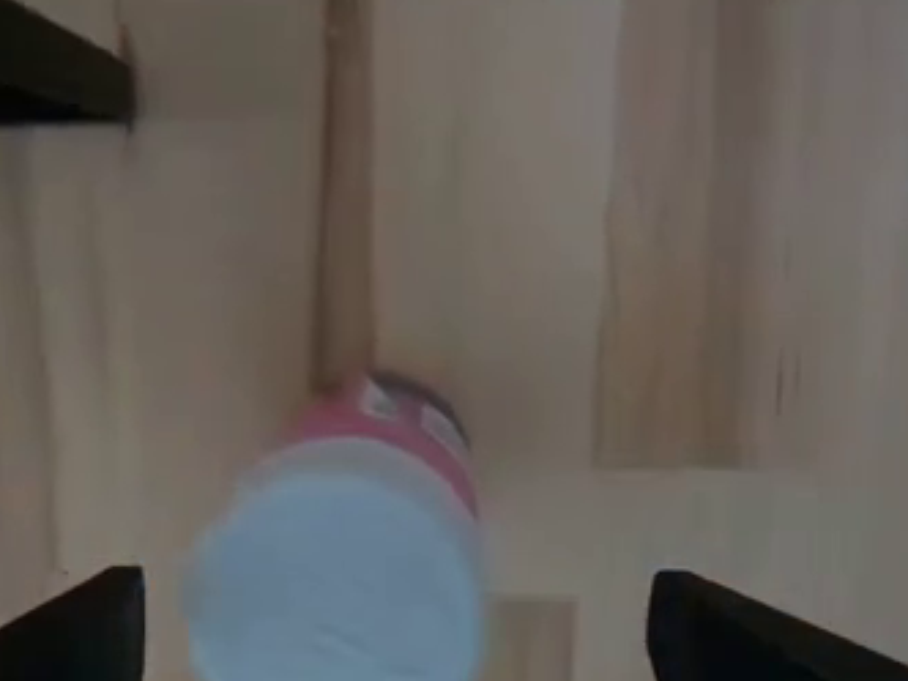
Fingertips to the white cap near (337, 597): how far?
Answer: ~1.2 cm
